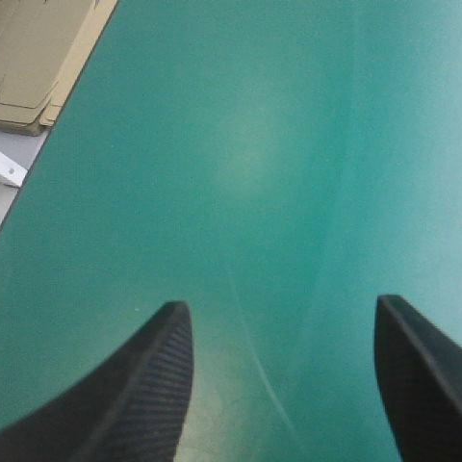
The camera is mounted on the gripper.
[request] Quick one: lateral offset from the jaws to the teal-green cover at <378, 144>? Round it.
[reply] 6 cm to the right.
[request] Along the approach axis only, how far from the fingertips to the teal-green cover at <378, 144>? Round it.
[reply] The teal-green cover at <378, 144>: 16 cm.
